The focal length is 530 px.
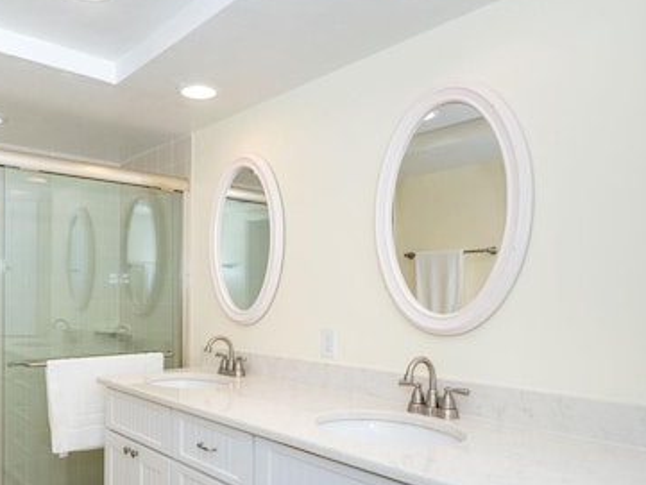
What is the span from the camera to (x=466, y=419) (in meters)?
1.61

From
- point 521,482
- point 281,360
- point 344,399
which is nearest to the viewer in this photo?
point 521,482

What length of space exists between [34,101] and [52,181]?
36 centimetres

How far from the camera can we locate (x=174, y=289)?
2781 mm

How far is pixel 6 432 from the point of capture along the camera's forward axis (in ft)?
7.19

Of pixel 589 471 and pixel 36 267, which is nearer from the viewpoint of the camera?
pixel 589 471

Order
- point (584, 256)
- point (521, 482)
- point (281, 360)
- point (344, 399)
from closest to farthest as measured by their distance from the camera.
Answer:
point (521, 482) < point (584, 256) < point (344, 399) < point (281, 360)

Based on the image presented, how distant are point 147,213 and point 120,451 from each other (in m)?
1.21

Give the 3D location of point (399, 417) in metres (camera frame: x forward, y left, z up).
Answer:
(1.63, -0.23, -0.54)

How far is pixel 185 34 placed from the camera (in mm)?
1820

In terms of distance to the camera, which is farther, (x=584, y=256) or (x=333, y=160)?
(x=333, y=160)

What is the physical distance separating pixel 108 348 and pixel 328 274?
1160mm

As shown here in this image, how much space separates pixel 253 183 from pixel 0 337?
4.33 ft

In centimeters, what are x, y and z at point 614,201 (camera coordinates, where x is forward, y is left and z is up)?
(145, -72, 9)

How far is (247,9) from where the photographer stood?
5.52 feet

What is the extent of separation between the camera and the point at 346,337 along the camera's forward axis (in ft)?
6.60

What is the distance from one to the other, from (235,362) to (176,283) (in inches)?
25.8

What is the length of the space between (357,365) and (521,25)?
118 centimetres

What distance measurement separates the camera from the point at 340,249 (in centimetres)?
207

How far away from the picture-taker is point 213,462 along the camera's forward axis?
5.26ft

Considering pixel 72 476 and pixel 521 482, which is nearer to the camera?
pixel 521 482

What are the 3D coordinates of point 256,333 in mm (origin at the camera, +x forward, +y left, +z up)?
(2393, 308, -421)

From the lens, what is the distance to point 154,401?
6.07 feet
